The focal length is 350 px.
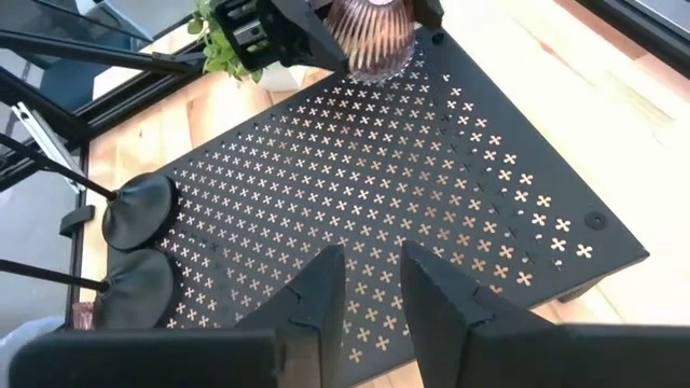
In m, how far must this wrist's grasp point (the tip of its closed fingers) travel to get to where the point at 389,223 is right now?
0.106

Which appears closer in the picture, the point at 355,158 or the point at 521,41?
the point at 355,158

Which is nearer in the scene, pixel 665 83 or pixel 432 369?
pixel 432 369

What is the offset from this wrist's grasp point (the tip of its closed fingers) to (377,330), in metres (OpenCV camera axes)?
(0.009, 0.054, 0.079)

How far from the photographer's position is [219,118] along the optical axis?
1.703 ft

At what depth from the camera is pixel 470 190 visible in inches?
8.11

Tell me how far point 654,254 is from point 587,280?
6.69 inches

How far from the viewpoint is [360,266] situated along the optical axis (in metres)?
0.207

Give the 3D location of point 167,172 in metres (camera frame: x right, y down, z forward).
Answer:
(-0.148, -0.020, 0.297)

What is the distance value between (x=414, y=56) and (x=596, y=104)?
0.214 metres

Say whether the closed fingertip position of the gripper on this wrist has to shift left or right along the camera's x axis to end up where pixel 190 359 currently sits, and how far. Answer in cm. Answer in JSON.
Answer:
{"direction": "left", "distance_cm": 2.6}

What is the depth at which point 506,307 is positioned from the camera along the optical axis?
65 millimetres

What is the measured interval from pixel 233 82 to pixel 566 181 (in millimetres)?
489

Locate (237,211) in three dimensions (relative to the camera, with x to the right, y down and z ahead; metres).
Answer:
(-0.076, 0.011, 0.254)

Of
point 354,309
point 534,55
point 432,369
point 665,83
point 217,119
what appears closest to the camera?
point 432,369

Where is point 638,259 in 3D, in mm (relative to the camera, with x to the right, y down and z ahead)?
(141, 30, 164)

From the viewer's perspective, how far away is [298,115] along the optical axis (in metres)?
0.277

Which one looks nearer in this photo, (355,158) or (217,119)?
(355,158)

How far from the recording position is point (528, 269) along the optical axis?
177 mm

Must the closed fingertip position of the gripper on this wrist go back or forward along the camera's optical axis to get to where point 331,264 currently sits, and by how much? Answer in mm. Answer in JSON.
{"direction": "back", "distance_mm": 24}

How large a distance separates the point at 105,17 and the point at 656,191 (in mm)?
2054

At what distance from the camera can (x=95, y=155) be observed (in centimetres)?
58.0

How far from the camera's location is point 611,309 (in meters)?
0.269

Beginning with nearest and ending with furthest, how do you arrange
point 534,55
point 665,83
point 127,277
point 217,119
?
1. point 127,277
2. point 665,83
3. point 534,55
4. point 217,119

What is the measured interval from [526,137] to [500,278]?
88 mm

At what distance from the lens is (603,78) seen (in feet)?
1.162

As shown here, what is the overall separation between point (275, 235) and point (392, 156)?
9.5 cm
